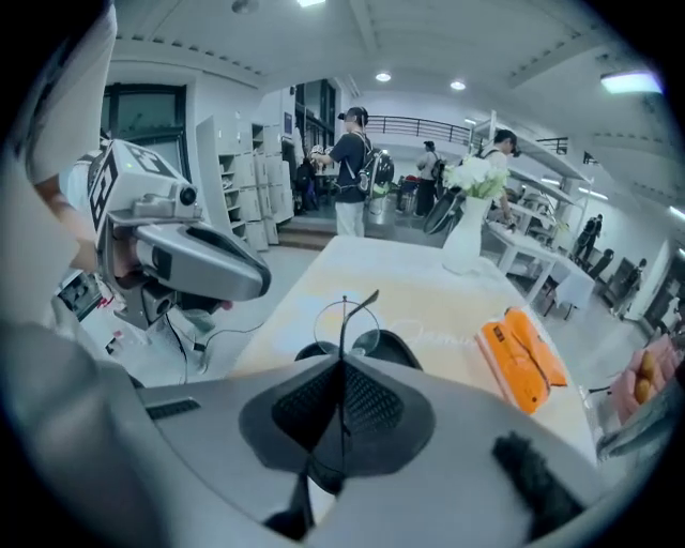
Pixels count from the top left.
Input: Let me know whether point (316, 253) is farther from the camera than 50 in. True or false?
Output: true
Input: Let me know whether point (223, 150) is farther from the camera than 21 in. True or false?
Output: true
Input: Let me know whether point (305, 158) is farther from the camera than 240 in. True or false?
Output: false
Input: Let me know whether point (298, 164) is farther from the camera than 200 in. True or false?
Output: false
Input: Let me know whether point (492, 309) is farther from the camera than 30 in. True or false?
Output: false
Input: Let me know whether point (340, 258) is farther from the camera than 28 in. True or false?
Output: false
